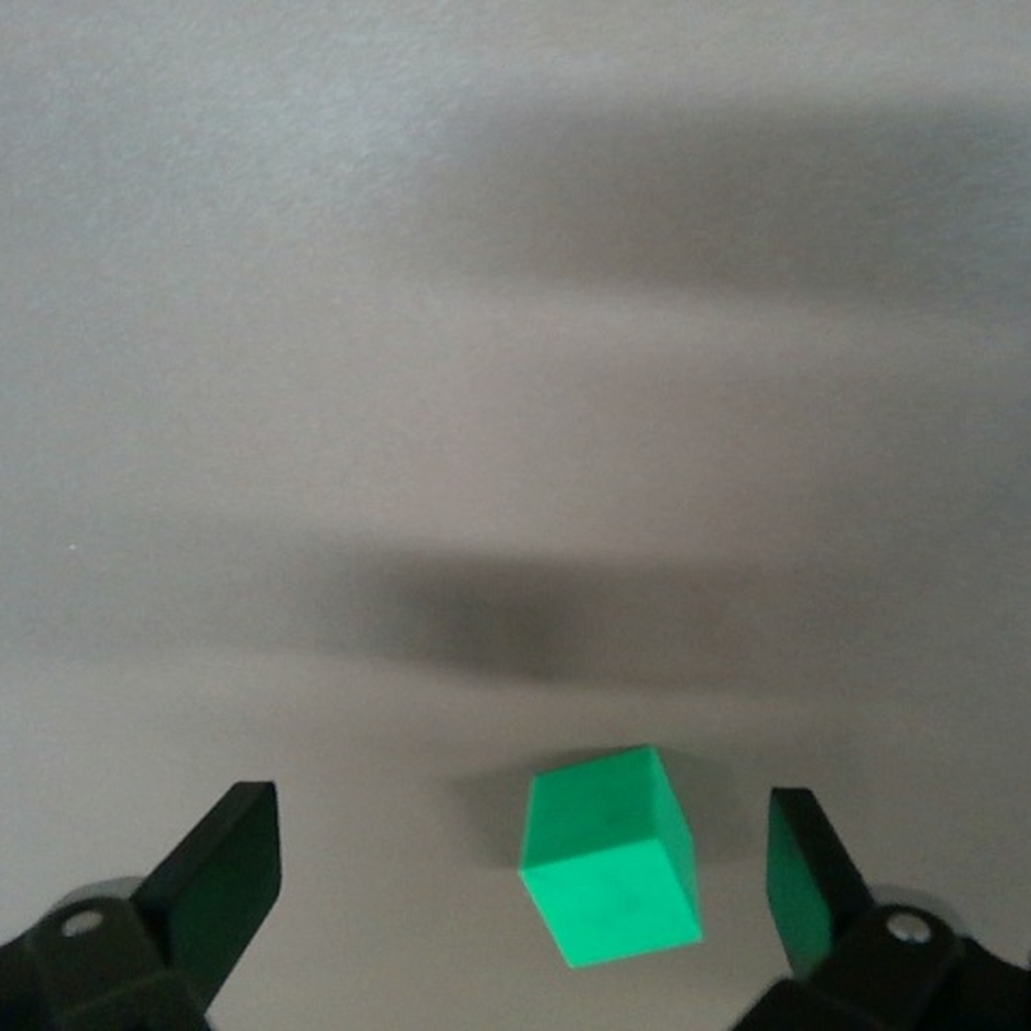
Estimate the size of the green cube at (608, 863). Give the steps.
Real size ≈ 4.6 cm
Edge pixels: (583, 764), (631, 955)
Apparent size = √((631 − 583)² + (955 − 764)²) = 197 px
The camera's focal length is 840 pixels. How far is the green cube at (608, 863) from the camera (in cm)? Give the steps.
Distance from the camera = focal length × real size / apparent size = 840 × 4.6 / 197 = 19.6 cm
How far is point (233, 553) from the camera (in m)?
0.200
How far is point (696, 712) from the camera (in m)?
0.208
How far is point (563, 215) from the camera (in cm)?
16.4
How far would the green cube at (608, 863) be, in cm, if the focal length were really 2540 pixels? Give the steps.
Distance from the camera = focal length × real size / apparent size = 2540 × 4.6 / 197 = 59.3 cm
